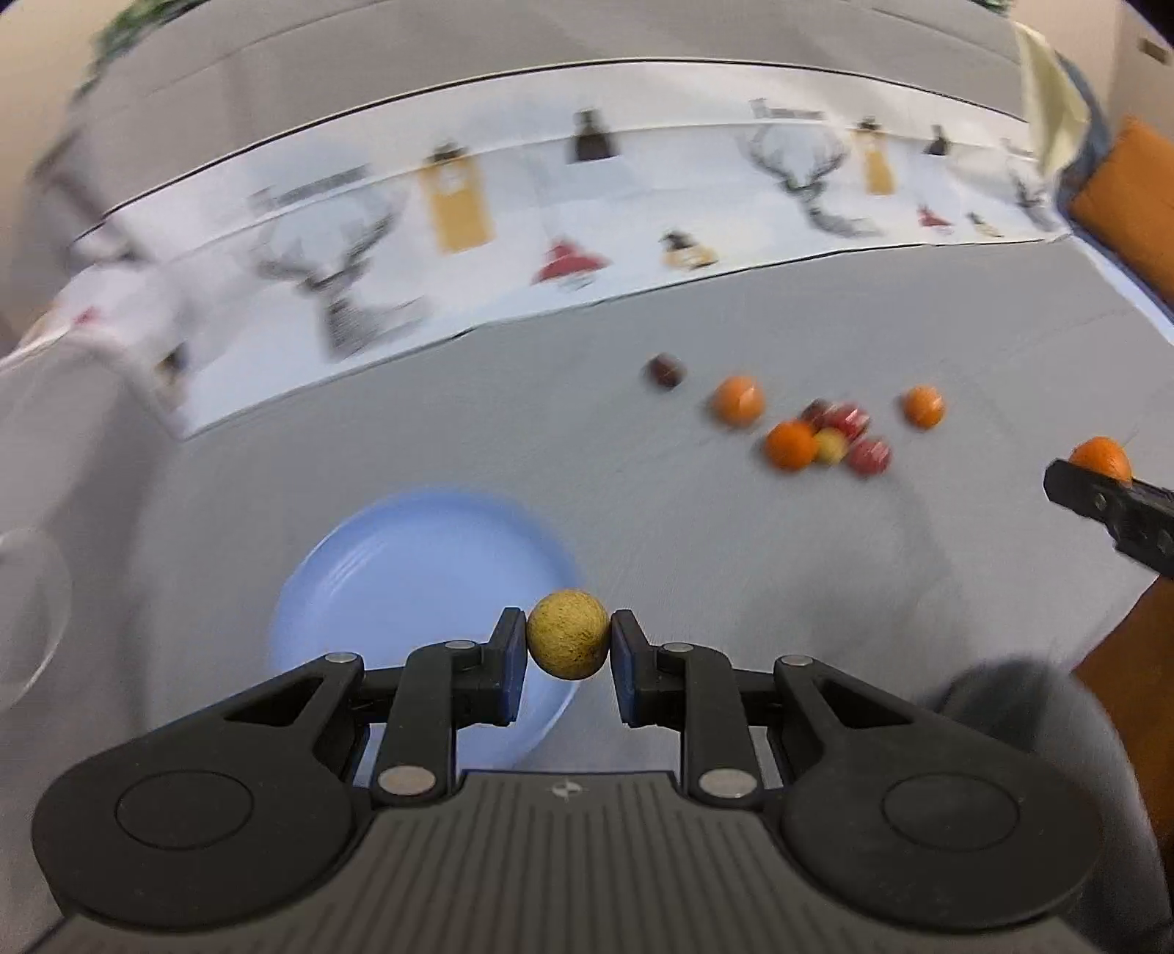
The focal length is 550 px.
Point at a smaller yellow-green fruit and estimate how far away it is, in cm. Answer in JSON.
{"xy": [569, 634], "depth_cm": 12.9}
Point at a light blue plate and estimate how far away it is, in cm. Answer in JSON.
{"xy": [422, 568], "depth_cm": 34.5}
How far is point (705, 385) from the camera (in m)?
0.444
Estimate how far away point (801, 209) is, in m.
0.614
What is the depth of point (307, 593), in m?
0.324
